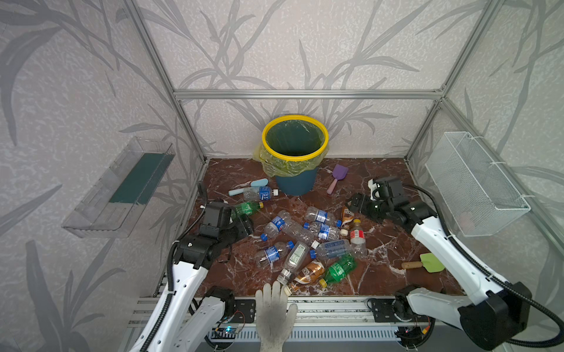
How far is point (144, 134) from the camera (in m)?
0.819
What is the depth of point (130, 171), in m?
0.740
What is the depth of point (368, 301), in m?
0.762
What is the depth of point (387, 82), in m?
0.961
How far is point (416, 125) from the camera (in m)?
1.133
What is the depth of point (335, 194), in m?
1.074
